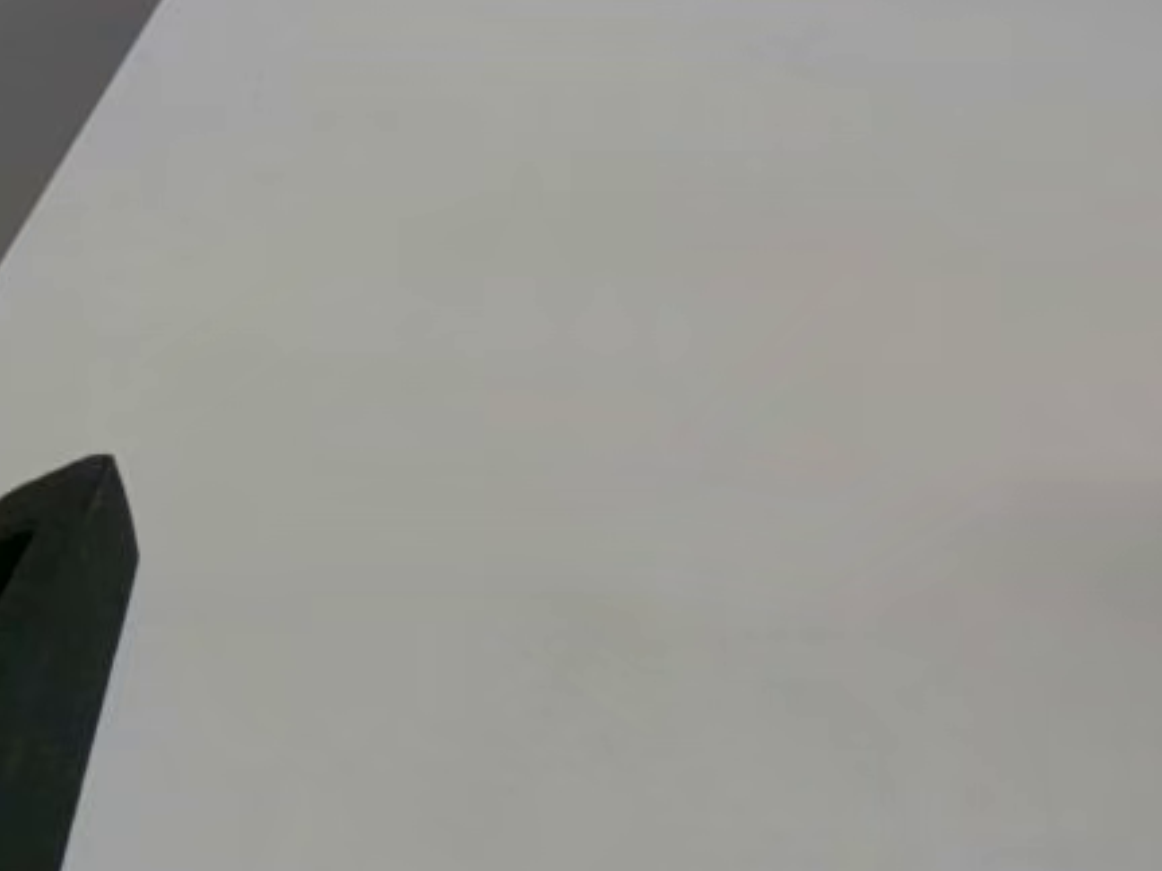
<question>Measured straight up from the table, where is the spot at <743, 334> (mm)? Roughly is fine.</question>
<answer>approximately 0 millimetres</answer>
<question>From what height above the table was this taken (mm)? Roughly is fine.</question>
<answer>approximately 280 millimetres</answer>
